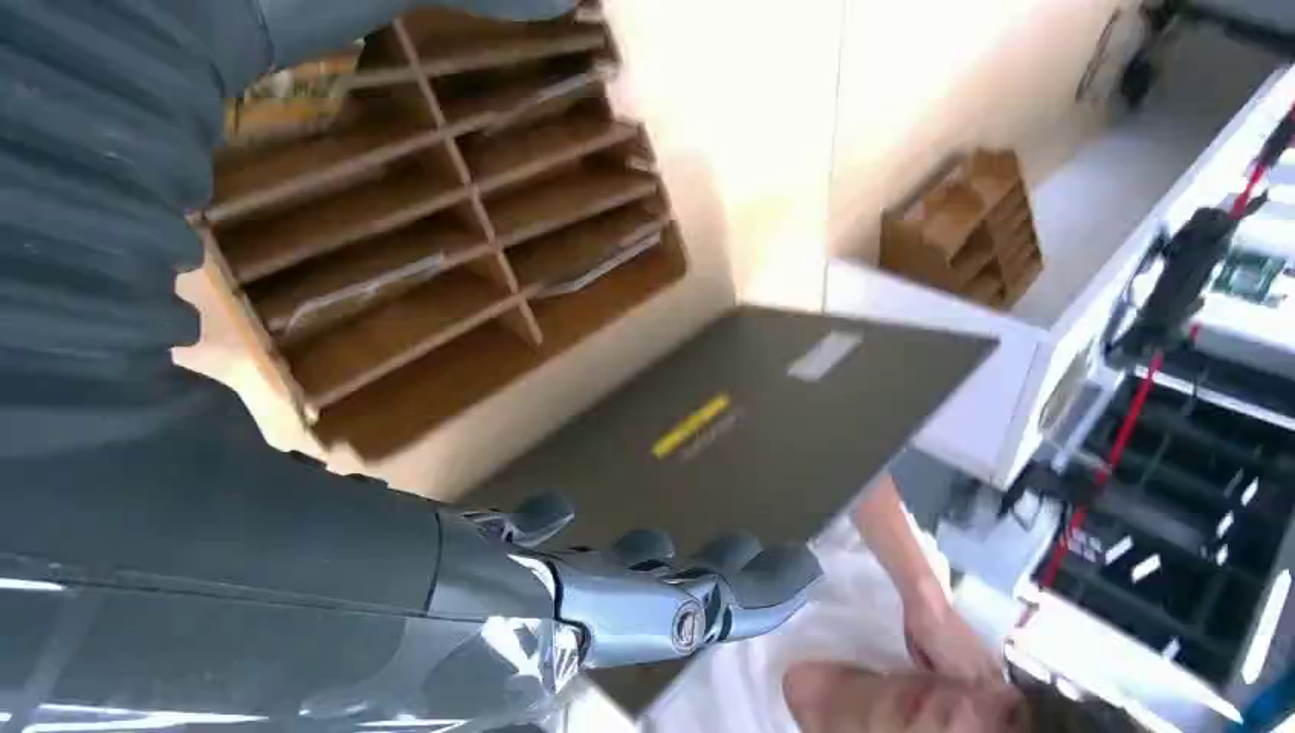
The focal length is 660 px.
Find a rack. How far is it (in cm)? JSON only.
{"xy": [443, 235], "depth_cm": 31.7}
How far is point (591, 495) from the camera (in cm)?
43.6
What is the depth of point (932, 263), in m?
0.747
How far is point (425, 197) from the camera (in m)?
0.303
